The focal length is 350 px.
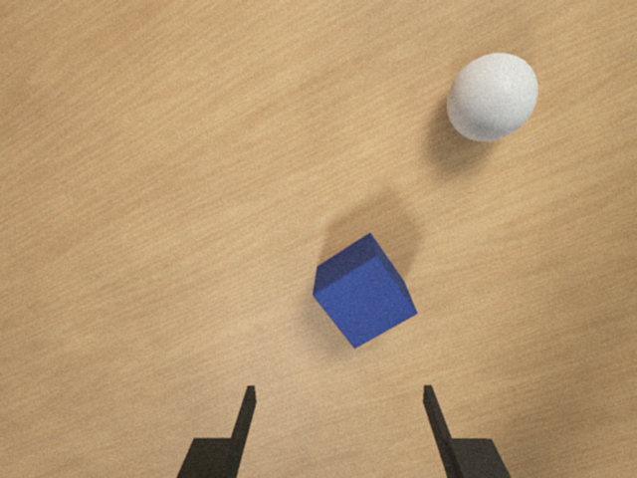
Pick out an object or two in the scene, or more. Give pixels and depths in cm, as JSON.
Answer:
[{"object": "ball", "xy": [492, 97], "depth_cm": 16.4}, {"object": "cube", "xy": [362, 292], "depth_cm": 19.8}]

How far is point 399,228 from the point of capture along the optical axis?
230 millimetres

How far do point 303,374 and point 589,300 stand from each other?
21.1 centimetres

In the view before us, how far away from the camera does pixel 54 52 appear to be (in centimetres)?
20.8

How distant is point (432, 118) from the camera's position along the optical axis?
207mm

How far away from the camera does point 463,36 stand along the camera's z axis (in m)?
0.19

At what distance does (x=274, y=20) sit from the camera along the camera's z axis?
7.71 inches

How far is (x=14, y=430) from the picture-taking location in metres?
0.31

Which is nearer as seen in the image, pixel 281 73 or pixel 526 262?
pixel 281 73

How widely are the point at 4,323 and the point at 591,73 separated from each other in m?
0.44

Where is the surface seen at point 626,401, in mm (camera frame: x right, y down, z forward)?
(233, 123, 263)

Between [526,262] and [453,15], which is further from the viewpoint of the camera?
[526,262]

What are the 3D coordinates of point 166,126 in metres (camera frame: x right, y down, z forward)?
(-0.095, -0.070, 0.218)

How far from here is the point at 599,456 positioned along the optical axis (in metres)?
0.28

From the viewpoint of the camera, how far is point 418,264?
0.24 metres

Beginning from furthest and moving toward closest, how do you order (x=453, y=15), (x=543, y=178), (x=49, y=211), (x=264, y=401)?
(x=264, y=401) → (x=49, y=211) → (x=543, y=178) → (x=453, y=15)

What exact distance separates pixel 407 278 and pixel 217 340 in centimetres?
15.0

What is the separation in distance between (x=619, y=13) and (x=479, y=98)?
0.330 ft
